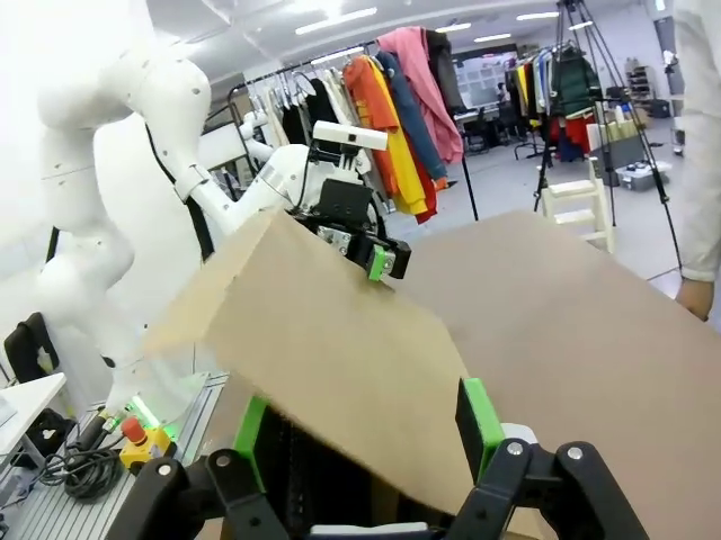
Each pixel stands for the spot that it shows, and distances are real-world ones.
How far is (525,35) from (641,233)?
4672mm

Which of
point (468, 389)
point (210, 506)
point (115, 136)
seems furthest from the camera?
point (115, 136)

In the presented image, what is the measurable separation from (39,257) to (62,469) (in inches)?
61.49

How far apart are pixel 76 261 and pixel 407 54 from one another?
1630mm

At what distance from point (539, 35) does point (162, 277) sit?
6346mm

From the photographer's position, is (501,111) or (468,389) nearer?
(468,389)

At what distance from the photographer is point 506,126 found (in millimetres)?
5804

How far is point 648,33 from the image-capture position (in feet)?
12.670

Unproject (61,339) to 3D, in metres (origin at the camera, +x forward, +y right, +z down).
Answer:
(1.718, -1.570, 0.313)

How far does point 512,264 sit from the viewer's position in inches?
24.22

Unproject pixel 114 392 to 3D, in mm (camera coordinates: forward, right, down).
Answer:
(711, -507, 231)

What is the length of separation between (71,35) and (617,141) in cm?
401.7

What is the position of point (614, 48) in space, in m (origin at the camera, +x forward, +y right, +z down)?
(4.240, 3.526, -3.213)

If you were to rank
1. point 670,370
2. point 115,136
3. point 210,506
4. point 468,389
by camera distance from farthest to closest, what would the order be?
1. point 115,136
2. point 670,370
3. point 468,389
4. point 210,506

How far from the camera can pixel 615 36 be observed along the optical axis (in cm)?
415.0

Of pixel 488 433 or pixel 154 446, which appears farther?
pixel 154 446

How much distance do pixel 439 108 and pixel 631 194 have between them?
2285 mm

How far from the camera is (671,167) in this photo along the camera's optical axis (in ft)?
10.296

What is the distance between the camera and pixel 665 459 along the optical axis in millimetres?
230

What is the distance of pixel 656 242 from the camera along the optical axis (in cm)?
210.1

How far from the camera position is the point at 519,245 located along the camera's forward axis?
26.36 inches

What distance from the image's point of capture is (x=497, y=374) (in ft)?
1.334
